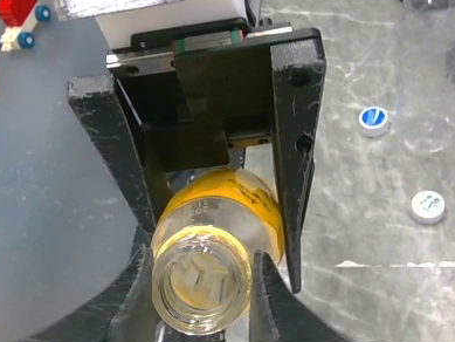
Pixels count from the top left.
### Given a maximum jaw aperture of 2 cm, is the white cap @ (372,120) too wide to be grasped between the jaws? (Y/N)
Y.

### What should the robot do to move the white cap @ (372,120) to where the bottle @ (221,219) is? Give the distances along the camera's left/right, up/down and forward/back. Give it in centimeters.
16.3 cm to the left, 9.7 cm down and 34.0 cm back.

